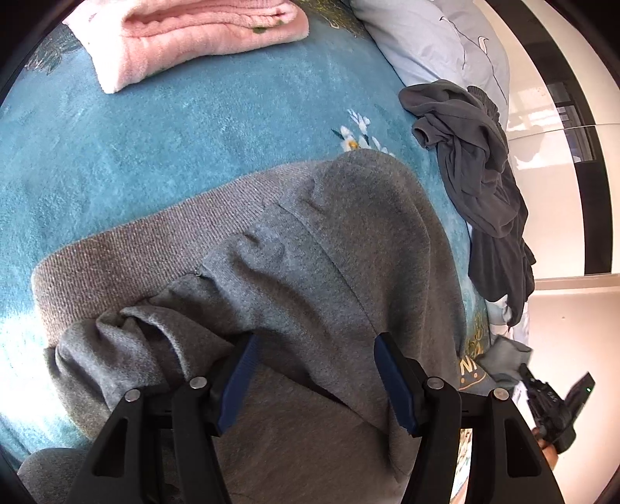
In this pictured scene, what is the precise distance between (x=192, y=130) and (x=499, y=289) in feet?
1.729

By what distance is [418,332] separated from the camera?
0.486 feet

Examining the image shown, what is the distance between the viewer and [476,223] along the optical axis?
345 millimetres

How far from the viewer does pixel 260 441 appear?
0.387ft

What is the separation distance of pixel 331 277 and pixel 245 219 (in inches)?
2.48

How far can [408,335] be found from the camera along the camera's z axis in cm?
14.8

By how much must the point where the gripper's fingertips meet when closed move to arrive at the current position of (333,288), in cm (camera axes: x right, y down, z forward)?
(1.1, -2.6, 0.4)

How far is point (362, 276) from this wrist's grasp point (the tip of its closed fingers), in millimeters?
44

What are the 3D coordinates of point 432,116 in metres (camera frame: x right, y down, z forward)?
(0.179, -0.236, 0.271)

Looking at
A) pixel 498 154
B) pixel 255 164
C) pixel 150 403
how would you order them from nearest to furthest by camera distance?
pixel 150 403 < pixel 255 164 < pixel 498 154

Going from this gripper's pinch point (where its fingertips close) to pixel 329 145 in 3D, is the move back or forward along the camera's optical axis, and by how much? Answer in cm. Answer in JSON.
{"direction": "forward", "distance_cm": 6.7}

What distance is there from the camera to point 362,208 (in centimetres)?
14.6

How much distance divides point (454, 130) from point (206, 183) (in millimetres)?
321

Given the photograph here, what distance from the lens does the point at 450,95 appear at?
255 millimetres

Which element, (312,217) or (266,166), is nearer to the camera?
(312,217)

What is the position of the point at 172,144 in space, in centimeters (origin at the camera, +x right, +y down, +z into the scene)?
(-9.1, -8.3, 11.8)

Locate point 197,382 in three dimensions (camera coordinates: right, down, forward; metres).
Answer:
(-0.041, 0.039, 0.071)

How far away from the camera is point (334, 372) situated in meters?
0.137

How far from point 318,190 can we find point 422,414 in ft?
0.429

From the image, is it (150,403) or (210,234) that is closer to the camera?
(150,403)

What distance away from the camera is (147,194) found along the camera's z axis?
110 mm

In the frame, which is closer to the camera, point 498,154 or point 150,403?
point 150,403

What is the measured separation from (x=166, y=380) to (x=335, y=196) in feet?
0.460

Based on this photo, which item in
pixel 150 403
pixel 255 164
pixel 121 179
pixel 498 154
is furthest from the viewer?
pixel 498 154

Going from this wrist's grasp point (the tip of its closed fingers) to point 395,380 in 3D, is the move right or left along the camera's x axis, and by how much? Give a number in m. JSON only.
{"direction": "right", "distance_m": 0.032}

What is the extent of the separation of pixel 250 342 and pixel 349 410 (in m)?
0.099

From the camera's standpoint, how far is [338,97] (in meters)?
0.212
